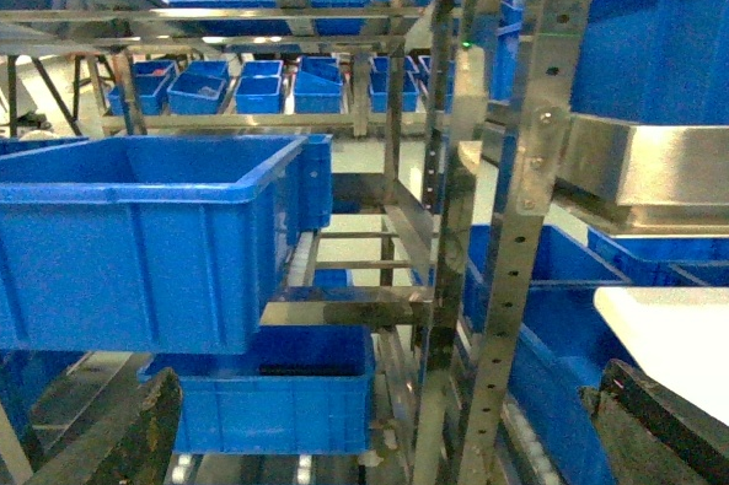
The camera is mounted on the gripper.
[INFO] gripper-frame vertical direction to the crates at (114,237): down
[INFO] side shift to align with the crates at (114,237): left 21.6 centimetres
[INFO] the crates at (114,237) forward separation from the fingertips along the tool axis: 33.0 centimetres
